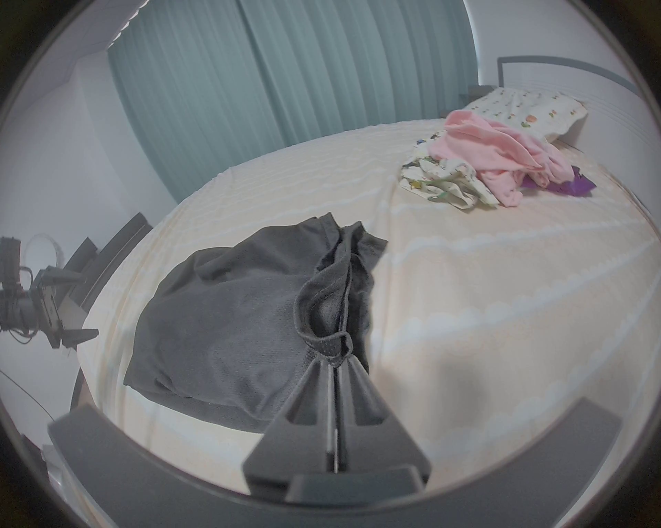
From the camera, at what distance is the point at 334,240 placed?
0.162 metres

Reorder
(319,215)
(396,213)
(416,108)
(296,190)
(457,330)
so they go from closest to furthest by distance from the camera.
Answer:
(457,330) → (396,213) → (319,215) → (296,190) → (416,108)

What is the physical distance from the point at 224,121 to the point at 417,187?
1.783 m

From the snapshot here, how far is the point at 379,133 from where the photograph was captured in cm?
65.1

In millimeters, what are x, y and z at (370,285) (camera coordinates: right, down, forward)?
(33, 17, 142)

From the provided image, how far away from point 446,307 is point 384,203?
0.161 metres

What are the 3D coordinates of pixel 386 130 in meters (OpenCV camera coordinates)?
(0.257, -0.613, 0.679)

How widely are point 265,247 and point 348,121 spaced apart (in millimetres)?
1455

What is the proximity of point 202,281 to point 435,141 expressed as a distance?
417 mm

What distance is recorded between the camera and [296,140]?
49.59 inches

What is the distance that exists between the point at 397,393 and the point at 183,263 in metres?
0.273

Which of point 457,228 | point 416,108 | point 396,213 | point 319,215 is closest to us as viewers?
point 457,228

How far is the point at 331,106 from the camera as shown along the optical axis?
1053 mm

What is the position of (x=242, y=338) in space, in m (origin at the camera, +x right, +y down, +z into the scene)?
(-0.065, 0.055, 0.119)

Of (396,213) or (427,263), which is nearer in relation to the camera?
(427,263)

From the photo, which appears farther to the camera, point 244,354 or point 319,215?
point 319,215

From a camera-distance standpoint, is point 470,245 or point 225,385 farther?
point 470,245

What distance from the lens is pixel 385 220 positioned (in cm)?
20.4

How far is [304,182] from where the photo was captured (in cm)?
38.9

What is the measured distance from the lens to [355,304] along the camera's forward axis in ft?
0.400

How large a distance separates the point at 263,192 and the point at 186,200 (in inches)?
29.71

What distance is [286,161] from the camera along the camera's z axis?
64.9 centimetres

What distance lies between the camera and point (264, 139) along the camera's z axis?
1271mm
